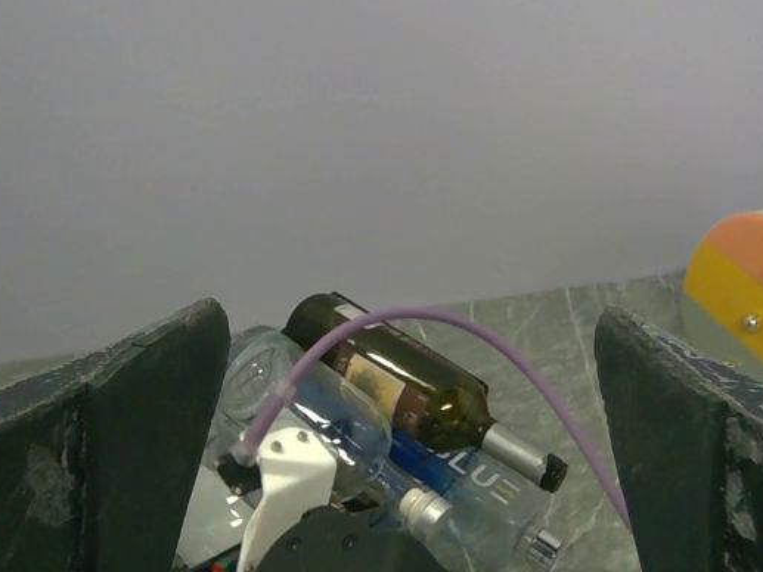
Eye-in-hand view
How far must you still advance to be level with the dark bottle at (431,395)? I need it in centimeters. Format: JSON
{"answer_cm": 16.0}
